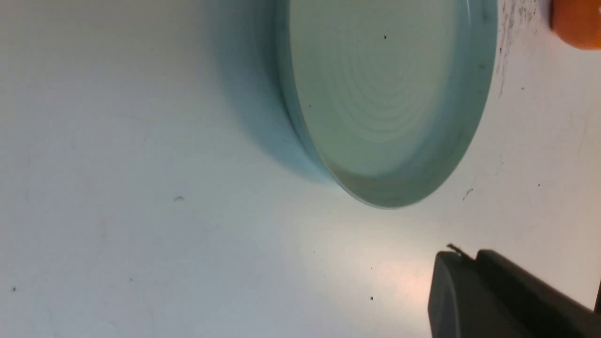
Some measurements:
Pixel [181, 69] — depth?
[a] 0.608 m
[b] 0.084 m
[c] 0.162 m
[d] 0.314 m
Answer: c
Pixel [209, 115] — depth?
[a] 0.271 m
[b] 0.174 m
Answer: b
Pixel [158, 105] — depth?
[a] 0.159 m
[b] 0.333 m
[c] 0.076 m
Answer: a
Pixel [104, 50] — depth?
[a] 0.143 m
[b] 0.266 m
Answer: a
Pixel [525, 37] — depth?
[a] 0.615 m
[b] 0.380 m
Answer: b
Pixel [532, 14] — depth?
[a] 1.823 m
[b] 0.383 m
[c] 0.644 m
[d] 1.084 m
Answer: b
